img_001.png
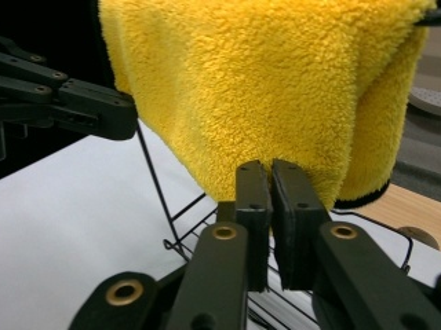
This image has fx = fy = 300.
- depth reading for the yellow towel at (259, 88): 12cm.
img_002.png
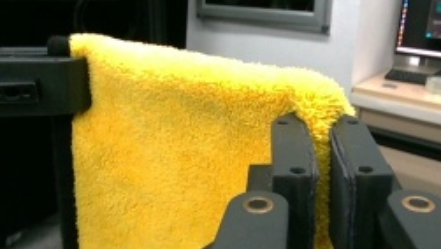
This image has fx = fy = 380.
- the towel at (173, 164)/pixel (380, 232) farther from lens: The towel at (173, 164).
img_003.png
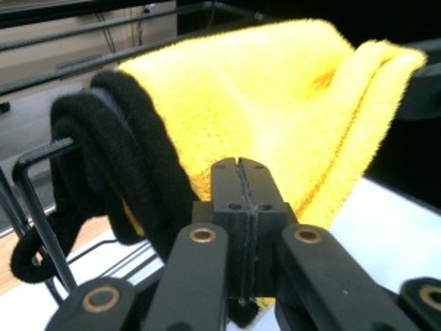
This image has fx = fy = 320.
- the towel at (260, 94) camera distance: 15cm.
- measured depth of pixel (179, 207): 12cm.
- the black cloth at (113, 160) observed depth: 11cm.
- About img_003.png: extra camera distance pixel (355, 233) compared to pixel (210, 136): 30cm.
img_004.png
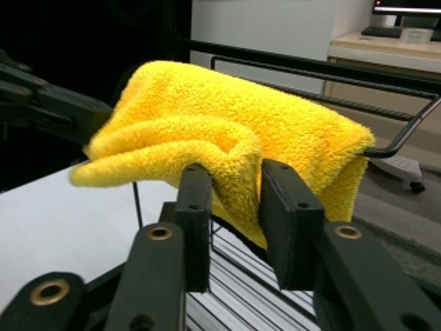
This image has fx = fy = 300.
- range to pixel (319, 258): 7cm.
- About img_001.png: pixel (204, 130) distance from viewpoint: 14cm.
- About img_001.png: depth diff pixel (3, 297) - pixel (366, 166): 21cm.
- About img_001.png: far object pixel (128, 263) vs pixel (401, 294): Pixel (128, 263).
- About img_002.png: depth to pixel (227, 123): 14cm.
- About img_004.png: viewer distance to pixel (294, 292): 37cm.
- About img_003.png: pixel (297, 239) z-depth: 7cm.
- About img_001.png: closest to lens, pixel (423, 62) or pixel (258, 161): Pixel (258, 161).
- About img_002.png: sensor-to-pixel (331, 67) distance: 132cm.
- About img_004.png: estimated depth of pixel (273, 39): 140cm.
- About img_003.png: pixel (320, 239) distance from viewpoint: 7cm.
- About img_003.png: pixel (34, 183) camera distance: 132cm.
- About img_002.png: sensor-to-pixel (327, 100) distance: 10cm.
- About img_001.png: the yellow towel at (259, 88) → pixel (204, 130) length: 3cm.
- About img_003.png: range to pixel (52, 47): 123cm.
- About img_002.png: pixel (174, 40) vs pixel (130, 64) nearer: Pixel (130, 64).
